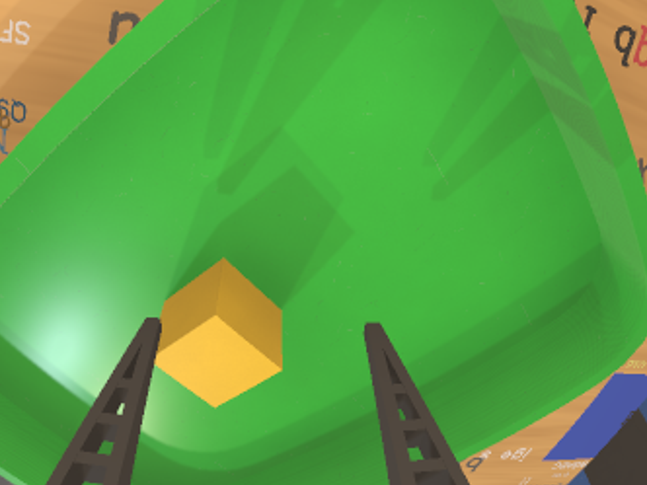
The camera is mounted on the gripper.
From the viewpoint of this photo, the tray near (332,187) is 15.8 centimetres away.
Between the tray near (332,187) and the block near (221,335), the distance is 5.7 centimetres.
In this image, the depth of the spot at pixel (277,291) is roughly 17.7 centimetres.
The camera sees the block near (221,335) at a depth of 14.7 centimetres.
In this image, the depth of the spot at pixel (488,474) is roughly 26.7 centimetres.
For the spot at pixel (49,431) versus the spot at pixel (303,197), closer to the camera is the spot at pixel (303,197).
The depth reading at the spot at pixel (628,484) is 145.2 centimetres.
